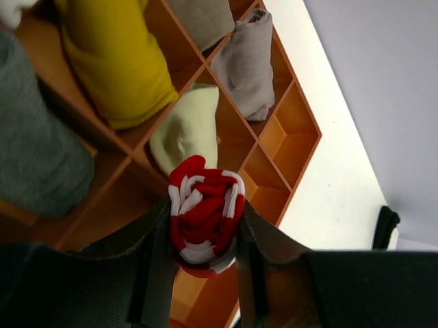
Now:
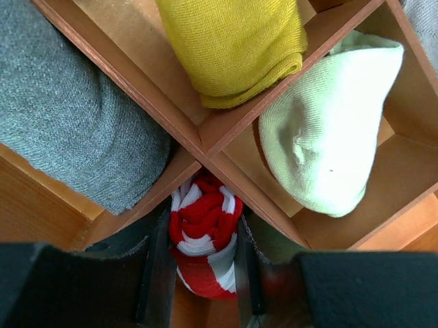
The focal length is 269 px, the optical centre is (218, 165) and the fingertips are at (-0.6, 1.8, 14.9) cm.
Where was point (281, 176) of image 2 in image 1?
[169, 172]
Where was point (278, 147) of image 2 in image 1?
[165, 152]
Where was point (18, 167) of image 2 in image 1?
out of view
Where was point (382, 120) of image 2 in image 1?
[216, 127]
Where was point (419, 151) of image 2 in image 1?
[235, 144]
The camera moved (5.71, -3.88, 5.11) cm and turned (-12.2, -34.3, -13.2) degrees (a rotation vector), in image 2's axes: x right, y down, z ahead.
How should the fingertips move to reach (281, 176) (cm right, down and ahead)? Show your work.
In image 1: (169, 172)
Lens distortion: small
Corrected for the turn = (169, 172) rotated by (12.2, 34.3, 13.2) degrees = (345, 119)
Shift in x = 345 - 281 = 64 px
Pixels from centre = 345 - 218 = 127 px
Depth = (focal length × move right - pixels from centre × move ahead) / shift = (269 × 5.71 - 127 × 5.11) / 64 = (1535.99 - 648.97) / 64 = 887.02 / 64 = 13.9 cm
Right of the camera = (x - centre x) × depth / focal length = (281 - 218) × 13.9 / 269 = 3.3 cm
Down from the camera = (y - centre y) × depth / focal length = (176 - 165) × 13.9 / 269 = 0.6 cm
From the fingertips = (right, down, depth) - fingertips = (3.3, 0.6, 13.9) - (-0.6, 1.8, 14.9) = (3.9, -1.2, -1.0) cm
Between the fingers? maybe
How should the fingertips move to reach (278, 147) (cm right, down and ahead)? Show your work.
In image 1: (165, 152)
Lens distortion: small
Corrected for the turn = (165, 152) rotated by (12.2, 34.3, 13.2) degrees = (346, 96)
Shift in x = 346 - 278 = 68 px
Pixels from centre = 346 - 218 = 128 px
Depth = (focal length × move right - pixels from centre × move ahead) / shift = (269 × 5.71 - 128 × 5.11) / 68 = (1535.99 - 654.08) / 68 = 881.91 / 68 = 13.0 cm
Right of the camera = (x - centre x) × depth / focal length = (278 - 218) × 13.0 / 269 = 2.9 cm
Down from the camera = (y - centre y) × depth / focal length = (147 - 165) × 13.0 / 269 = -0.9 cm
From the fingertips = (right, down, depth) - fingertips = (2.9, -0.9, 13.0) - (-0.6, 1.8, 14.9) = (3.5, -2.7, -1.9) cm
Between the fingers? no
